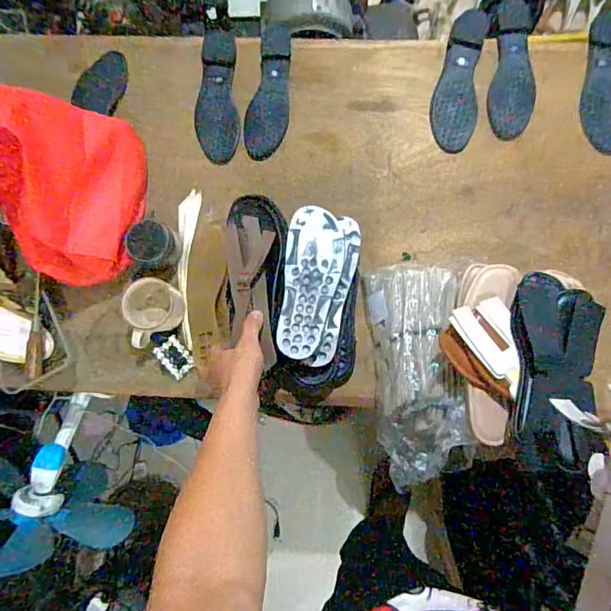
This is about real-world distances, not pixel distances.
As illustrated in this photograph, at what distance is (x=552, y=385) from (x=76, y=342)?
73.4 centimetres

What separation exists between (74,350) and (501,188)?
0.76 m

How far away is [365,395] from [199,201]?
1.419 feet

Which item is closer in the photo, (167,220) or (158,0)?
(167,220)

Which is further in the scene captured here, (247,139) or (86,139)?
(247,139)

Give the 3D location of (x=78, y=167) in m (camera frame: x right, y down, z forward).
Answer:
(-0.340, -0.207, 0.756)

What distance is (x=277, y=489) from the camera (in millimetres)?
1395

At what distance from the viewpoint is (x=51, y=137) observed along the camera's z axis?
730mm

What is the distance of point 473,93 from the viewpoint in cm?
82.0

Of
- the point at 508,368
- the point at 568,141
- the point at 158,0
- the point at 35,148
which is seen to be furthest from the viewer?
the point at 158,0

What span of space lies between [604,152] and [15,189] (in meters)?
0.94

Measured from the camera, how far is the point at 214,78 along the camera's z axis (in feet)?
2.88

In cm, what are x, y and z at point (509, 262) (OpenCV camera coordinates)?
(34.0, -7.2, 78.3)

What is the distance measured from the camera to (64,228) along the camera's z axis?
77.0 cm

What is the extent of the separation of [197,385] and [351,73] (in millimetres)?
604

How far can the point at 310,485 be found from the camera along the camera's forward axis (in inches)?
54.04

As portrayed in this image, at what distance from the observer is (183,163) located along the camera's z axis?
853 millimetres

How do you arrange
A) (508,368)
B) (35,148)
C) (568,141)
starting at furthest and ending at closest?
(568,141)
(35,148)
(508,368)

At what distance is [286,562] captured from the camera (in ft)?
4.36

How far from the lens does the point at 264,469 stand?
1408 millimetres

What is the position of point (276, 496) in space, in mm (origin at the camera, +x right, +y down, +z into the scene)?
(-79, 549, 1386)

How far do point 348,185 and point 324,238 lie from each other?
0.429ft

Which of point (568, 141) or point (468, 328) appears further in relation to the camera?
point (568, 141)
